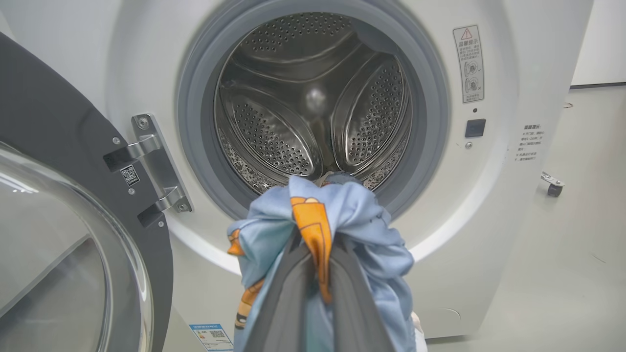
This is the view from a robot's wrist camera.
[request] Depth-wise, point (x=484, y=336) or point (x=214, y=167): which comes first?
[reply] point (x=214, y=167)
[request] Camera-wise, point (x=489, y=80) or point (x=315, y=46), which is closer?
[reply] point (x=489, y=80)
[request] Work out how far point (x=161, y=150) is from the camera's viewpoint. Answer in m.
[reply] 0.312
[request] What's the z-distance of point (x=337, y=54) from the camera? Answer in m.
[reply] 0.313
